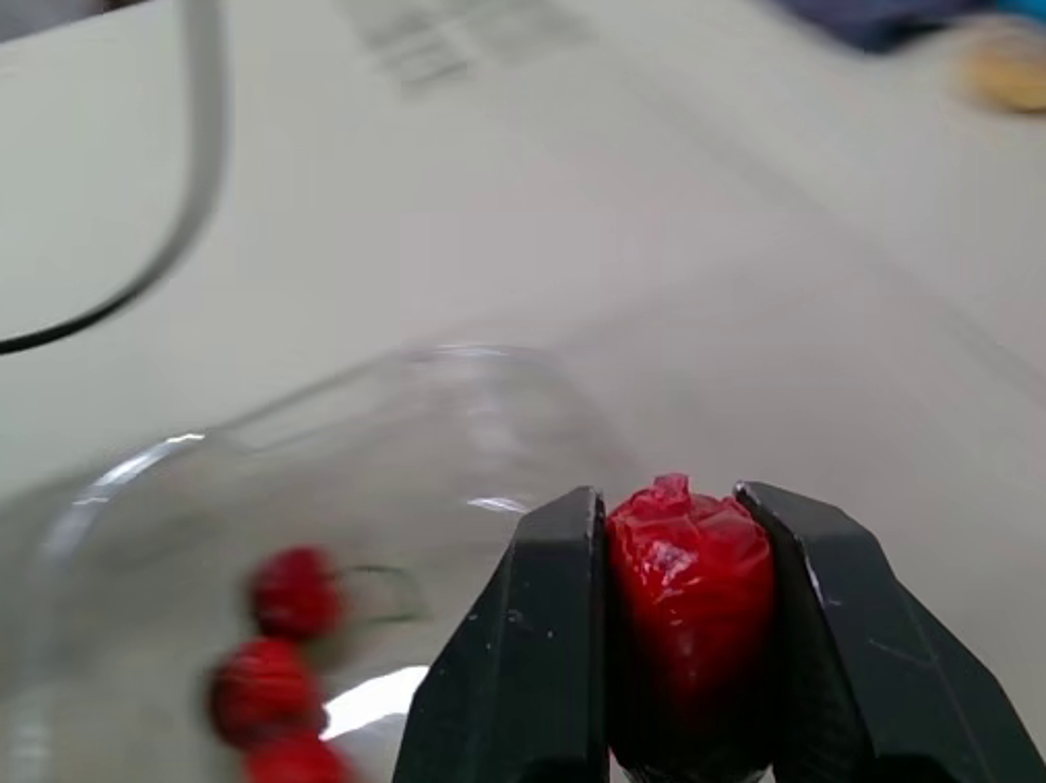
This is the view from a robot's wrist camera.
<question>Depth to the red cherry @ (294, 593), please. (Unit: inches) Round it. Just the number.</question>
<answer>10</answer>
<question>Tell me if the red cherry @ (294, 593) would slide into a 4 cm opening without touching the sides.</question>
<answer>yes</answer>
